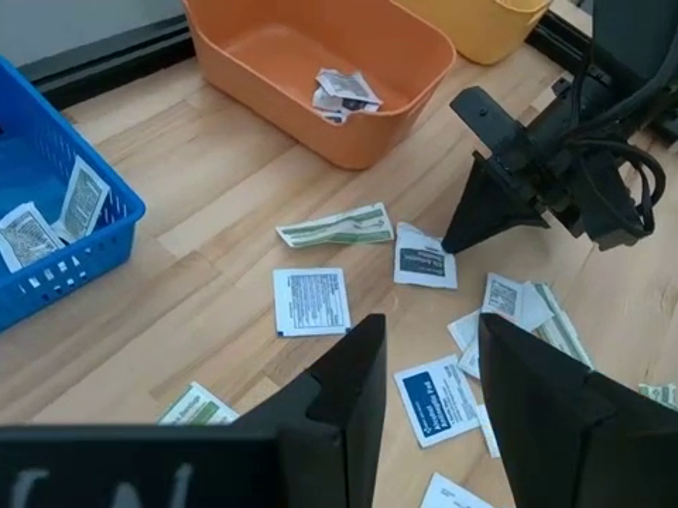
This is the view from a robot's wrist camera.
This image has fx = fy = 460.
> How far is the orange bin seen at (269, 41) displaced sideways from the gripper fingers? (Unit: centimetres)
Left 13.1 centimetres
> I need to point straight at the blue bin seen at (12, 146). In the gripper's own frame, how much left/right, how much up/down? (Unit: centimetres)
Left 26.7 centimetres, up 2.3 centimetres
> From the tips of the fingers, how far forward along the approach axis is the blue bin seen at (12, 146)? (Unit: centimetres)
21.4 centimetres
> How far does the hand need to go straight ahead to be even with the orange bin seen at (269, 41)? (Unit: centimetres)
38.5 centimetres
